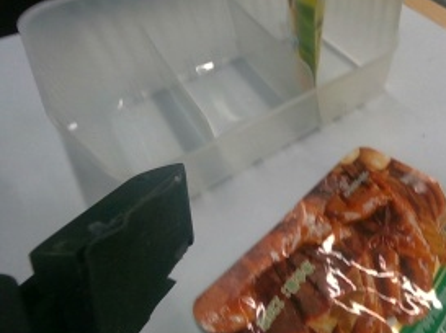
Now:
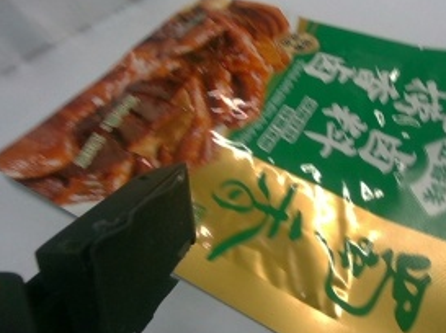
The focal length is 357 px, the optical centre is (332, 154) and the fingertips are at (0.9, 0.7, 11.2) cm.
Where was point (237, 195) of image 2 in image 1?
out of view
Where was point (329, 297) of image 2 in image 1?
out of view
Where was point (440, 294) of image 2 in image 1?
out of view
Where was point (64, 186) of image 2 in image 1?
out of view
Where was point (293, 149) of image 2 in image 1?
out of view
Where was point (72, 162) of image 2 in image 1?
[254, 322]
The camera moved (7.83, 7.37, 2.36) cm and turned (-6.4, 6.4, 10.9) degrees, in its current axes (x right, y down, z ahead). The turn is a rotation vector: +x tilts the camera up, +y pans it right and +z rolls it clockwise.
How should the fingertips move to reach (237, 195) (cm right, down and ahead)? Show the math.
Match in image 1: out of view, so can't triangulate
Estimated depth ≈ 15.7 cm
Right of the camera = (x - centre x) * depth / focal length = (237 - 332) * 15.7 / 357 = -4.2 cm
Down from the camera = (y - centre y) * depth / focal length = (195 - 154) * 15.7 / 357 = 1.8 cm
Offset = (right, down, depth) - fingertips = (-4.2, 1.8, 15.7) - (0.9, 0.7, 11.2) = (-5.1, 1.1, 4.5) cm
Between the fingers? no
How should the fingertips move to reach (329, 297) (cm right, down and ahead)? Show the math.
Match in image 1: out of view, so can't triangulate
Estimated depth ≈ 13.7 cm
Right of the camera = (x - centre x) * depth / focal length = (329 - 332) * 13.7 / 357 = -0.1 cm
Down from the camera = (y - centre y) * depth / focal length = (297 - 154) * 13.7 / 357 = 5.5 cm
Offset = (right, down, depth) - fingertips = (-0.1, 5.5, 13.7) - (0.9, 0.7, 11.2) = (-1.0, 4.8, 2.5) cm
Between the fingers? no
